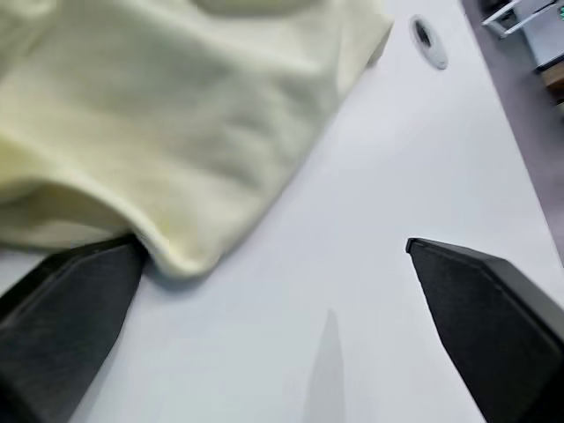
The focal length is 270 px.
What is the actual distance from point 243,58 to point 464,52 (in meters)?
0.336

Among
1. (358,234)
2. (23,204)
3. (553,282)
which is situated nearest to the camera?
(23,204)

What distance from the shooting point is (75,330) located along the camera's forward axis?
0.200 ft

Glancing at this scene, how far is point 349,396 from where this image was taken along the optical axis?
0.116 m

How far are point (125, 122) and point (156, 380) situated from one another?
0.274ft

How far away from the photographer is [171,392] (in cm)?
8.3

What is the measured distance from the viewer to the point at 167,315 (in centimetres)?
8.8

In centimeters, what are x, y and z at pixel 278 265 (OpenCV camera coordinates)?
(-0.1, 1.7, 11.4)

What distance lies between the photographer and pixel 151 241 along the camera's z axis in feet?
0.276

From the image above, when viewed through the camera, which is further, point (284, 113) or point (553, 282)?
point (553, 282)

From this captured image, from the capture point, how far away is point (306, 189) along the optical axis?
13.2 cm

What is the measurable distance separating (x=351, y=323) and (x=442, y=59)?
291 millimetres

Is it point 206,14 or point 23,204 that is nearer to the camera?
point 23,204

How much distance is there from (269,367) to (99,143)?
0.097 meters

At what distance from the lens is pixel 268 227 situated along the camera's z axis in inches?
4.52

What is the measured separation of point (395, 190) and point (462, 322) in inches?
4.61

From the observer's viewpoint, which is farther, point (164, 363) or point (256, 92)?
point (256, 92)

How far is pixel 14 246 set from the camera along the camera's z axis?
0.073 m

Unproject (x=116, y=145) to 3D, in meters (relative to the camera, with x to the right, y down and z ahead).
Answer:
(-0.054, -0.026, 0.087)

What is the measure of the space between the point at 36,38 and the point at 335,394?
0.165 meters

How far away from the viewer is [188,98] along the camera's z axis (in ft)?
0.321

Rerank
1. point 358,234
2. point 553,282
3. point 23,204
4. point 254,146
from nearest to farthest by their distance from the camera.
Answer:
point 23,204 < point 254,146 < point 358,234 < point 553,282

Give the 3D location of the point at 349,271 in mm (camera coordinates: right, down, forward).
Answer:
(34, 23, 136)
